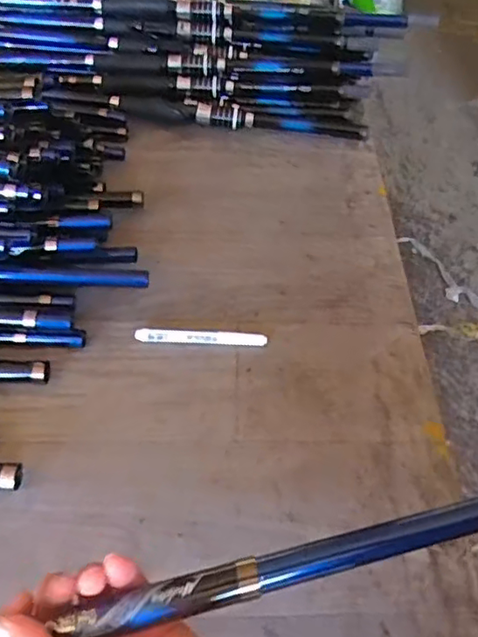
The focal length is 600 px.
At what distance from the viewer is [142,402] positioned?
536 millimetres

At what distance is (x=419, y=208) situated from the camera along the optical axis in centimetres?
184.3

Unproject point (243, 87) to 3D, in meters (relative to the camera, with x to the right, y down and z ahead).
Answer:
(0.006, -0.310, 0.772)

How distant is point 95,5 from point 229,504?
655mm

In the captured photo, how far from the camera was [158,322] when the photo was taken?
1.931 feet

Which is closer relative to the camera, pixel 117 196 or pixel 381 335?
pixel 381 335

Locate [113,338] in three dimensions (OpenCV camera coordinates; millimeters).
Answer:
(-117, 17, 578)

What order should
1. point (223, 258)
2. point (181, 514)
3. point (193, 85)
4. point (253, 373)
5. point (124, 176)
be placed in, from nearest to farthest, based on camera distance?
point (181, 514), point (253, 373), point (223, 258), point (124, 176), point (193, 85)

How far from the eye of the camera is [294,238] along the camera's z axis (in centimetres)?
65.2

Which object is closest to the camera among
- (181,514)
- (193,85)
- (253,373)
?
(181,514)

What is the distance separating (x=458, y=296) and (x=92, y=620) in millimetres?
1496

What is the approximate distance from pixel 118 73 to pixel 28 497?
0.543 m

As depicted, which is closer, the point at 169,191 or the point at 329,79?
the point at 169,191

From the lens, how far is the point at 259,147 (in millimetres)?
756

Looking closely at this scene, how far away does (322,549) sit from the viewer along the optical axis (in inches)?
13.38

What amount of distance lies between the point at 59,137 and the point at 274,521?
1.488 ft

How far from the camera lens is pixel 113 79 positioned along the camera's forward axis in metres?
0.777

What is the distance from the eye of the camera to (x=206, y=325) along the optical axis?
0.591 meters

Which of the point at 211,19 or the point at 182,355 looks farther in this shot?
the point at 211,19

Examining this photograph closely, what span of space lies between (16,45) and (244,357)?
1.818 ft

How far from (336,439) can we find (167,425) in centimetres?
14.3

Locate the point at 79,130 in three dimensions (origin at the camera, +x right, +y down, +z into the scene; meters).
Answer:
(-0.186, -0.220, 0.689)

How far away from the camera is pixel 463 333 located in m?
1.556
